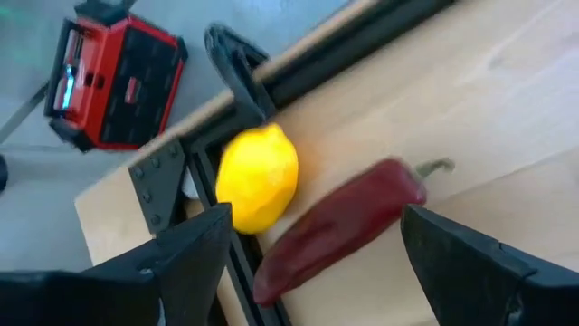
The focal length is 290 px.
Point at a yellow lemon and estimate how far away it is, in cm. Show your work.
Position in the image: (258, 178)
Edge pixels: (233, 140), (282, 213)
Size in the image = √((282 − 233)² + (213 − 140)²) = 88 px
True size ≈ 5.3 cm
Depth = focal length × true size ÷ size in the image = 290 × 5.3 ÷ 88 = 17.5 cm
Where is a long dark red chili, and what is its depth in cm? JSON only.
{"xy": [339, 226], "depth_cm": 15.8}
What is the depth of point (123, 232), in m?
0.259
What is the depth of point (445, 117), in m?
0.165
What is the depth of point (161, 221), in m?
0.221
